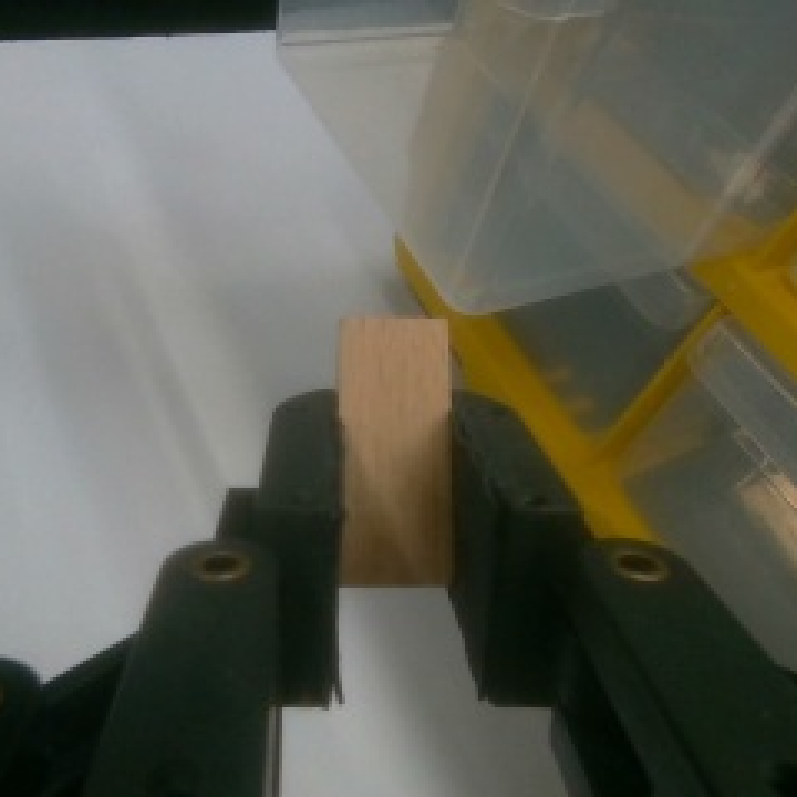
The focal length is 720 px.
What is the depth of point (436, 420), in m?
0.090
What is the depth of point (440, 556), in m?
0.089
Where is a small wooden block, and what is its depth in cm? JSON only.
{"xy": [396, 366], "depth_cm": 9.1}
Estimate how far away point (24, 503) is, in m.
0.241
